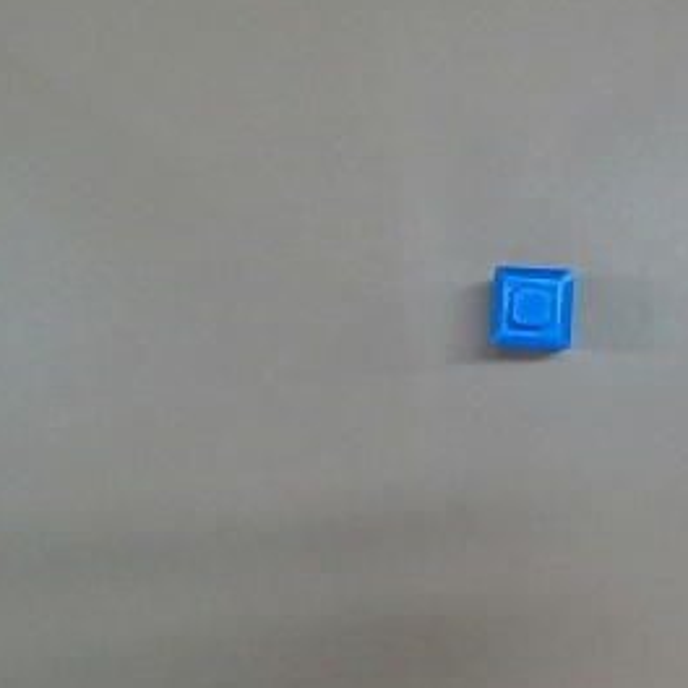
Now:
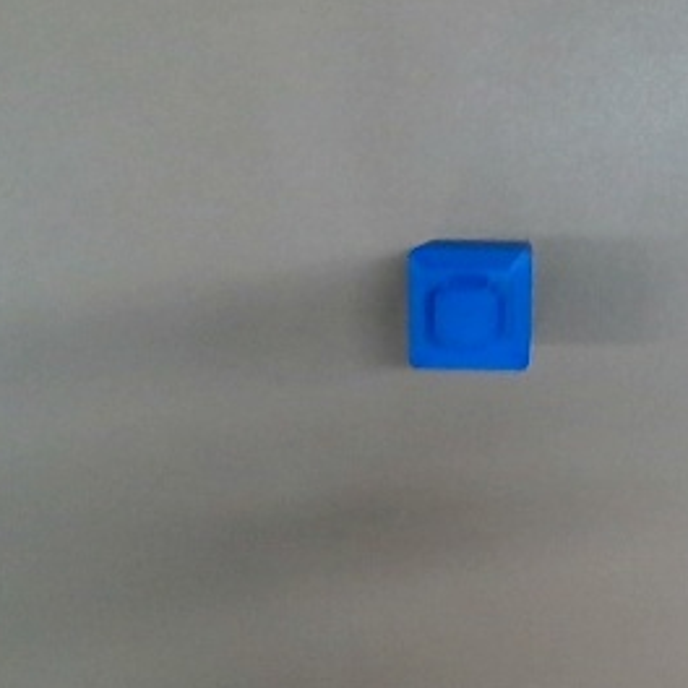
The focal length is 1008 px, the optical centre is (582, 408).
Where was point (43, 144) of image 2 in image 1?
[248, 203]
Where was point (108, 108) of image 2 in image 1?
[294, 181]
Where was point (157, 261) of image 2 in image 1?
[317, 283]
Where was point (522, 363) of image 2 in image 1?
[565, 346]
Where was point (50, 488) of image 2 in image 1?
[226, 440]
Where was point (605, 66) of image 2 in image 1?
[624, 165]
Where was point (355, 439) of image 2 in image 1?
[443, 411]
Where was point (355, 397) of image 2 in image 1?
[445, 381]
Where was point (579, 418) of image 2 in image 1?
[601, 401]
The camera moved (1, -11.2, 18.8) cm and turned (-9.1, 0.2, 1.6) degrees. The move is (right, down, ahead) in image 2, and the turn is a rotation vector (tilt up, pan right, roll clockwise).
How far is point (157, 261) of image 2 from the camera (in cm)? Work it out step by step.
Match in image 1: (317, 283)
Lens distortion: small
Corrected for the turn = (317, 283) rotated by (9.1, -0.2, -1.6) degrees = (299, 123)
Shift in x = 299 - 157 = 142 px
Pixels from centre = 299 - 582 = -283 px
Depth = (focal length * move right - pixels from centre * move ahead) / shift = (1008 * 1 - (-283) * 18.8) / 142 = (1008 - (-5320.4)) / 142 = 6328.4 / 142 = 44.6 cm
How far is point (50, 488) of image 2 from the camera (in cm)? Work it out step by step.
Match in image 1: (226, 440)
Lens distortion: small
Corrected for the turn = (226, 440) rotated by (9.1, -0.2, -1.6) degrees = (218, 289)
Shift in y = 289 - 488 = -199 px
Pixels from centre = 289 - 408 = -119 px
Depth = (focal length * move down - pixels from centre * move ahead) / shift = (1008 * (-11.2) - (-119) * 18.8) / (-199) = (-11289.6 - (-2237.2)) / (-199) = -9052.4 / (-199) = 45.5 cm
